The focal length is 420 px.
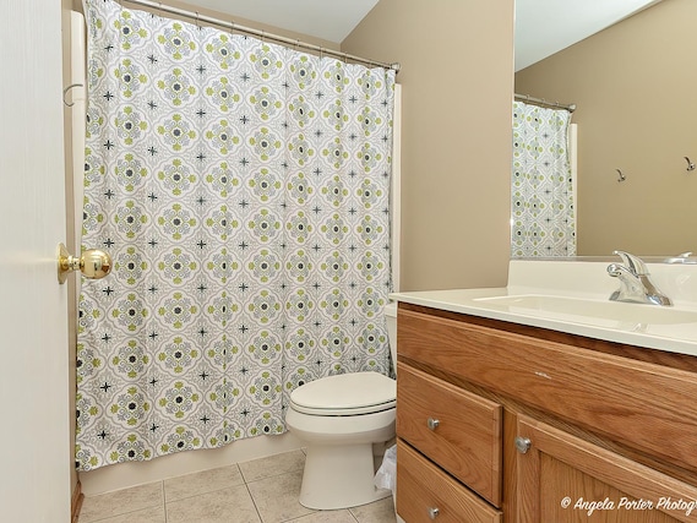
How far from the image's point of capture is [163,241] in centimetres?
174

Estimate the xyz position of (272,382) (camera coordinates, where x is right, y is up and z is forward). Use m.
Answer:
(-0.36, -0.57, 1.96)

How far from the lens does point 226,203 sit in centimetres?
186

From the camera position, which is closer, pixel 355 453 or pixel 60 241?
pixel 60 241

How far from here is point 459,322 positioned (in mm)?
1038

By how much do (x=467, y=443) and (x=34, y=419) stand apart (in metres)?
0.86

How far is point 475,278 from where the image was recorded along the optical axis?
171 cm

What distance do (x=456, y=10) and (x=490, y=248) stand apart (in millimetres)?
1017

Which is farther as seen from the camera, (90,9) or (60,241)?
(90,9)

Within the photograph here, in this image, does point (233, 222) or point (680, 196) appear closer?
point (680, 196)

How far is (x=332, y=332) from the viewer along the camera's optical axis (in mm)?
2088

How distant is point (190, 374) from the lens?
1.80 meters

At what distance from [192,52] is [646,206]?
177cm

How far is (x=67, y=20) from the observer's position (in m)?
1.55

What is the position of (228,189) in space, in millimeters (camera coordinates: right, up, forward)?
(-533, 321, 1858)

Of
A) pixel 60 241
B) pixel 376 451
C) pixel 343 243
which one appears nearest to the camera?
pixel 60 241

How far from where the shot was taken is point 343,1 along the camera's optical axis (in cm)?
233

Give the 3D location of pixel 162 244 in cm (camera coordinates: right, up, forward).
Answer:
(-78, 7, 174)

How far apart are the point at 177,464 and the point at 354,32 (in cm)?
258

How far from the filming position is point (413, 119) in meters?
2.10

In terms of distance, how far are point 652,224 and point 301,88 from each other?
1.54 metres

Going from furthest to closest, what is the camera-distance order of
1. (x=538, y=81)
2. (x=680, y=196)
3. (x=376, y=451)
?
(x=376, y=451), (x=538, y=81), (x=680, y=196)

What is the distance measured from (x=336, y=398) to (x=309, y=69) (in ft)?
4.95
